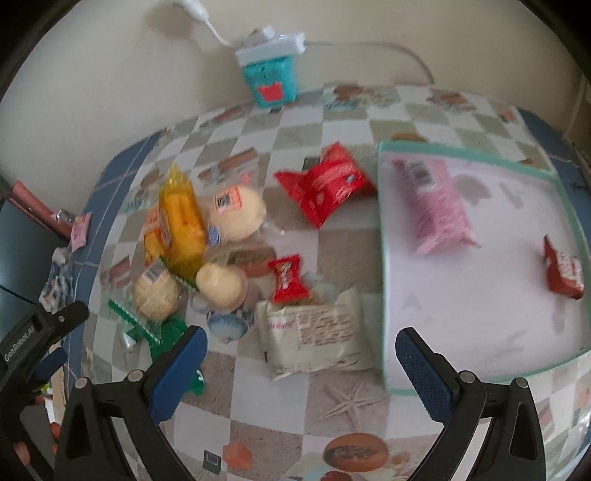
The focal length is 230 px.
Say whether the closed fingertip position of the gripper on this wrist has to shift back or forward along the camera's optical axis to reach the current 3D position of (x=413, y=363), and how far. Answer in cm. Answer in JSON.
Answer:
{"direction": "back", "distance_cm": 4.6}

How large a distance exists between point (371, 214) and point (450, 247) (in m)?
0.083

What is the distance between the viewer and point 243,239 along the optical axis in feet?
0.711

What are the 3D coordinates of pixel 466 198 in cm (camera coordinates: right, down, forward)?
(18.1, -6.7, 19.1)

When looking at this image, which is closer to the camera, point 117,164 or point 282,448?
point 282,448

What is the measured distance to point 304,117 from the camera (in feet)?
0.987

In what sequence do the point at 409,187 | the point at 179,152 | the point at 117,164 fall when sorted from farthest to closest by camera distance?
the point at 117,164, the point at 179,152, the point at 409,187

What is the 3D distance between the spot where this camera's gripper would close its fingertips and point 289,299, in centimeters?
5.3

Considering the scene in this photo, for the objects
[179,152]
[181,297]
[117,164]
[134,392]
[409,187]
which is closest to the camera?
[134,392]

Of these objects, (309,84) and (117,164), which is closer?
(309,84)

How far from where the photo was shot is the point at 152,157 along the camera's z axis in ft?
1.233

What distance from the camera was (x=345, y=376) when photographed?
16.1 cm

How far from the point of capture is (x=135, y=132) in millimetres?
430

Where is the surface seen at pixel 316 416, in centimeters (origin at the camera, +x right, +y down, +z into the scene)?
(1.4, 12.4, 15.2)

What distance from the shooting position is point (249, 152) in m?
0.290

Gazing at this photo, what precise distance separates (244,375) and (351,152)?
26.8cm

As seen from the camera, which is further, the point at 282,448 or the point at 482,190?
the point at 482,190

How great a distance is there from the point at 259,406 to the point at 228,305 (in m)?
0.097

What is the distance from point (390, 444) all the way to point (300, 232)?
0.692 ft

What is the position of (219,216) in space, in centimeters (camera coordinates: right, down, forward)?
(-7.3, -4.1, 19.7)

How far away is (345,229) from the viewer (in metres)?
0.211

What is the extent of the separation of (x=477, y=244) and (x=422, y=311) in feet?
0.263

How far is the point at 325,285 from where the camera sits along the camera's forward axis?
0.638 ft

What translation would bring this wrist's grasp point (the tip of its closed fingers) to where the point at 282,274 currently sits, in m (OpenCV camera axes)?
(-0.015, -0.025, 0.061)

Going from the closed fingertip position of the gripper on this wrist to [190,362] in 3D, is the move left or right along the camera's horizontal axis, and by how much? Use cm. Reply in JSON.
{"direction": "left", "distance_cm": 4.9}

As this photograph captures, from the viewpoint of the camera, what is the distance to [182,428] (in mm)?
162

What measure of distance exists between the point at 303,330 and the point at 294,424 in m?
0.083
